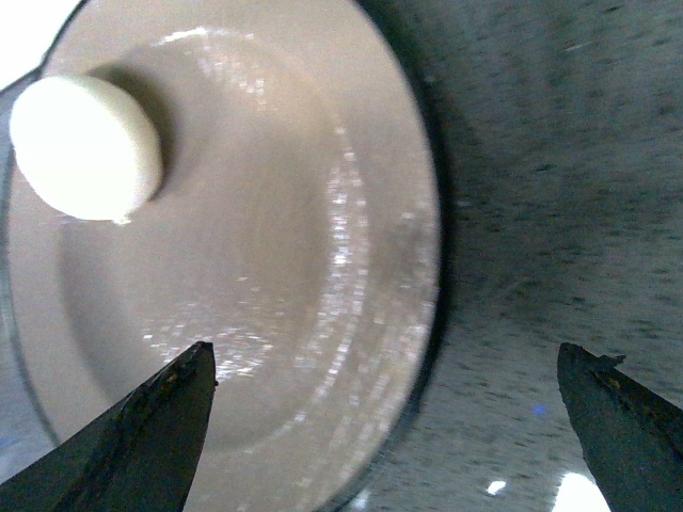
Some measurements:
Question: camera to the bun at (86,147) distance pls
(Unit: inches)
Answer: About 7 in.

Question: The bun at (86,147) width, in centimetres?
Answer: About 6 cm.

